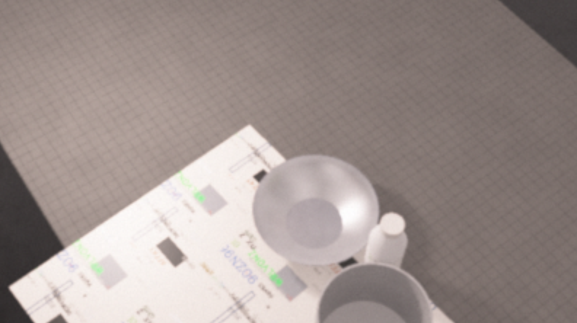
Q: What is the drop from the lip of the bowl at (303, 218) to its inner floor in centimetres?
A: 4.5
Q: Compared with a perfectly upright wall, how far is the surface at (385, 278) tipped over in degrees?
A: 1
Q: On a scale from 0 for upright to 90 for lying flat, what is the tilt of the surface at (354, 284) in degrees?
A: 1
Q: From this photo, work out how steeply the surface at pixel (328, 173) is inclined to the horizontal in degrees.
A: 44
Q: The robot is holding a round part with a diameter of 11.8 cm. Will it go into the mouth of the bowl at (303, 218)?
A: Yes.
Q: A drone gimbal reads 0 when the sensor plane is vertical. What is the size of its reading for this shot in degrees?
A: 57
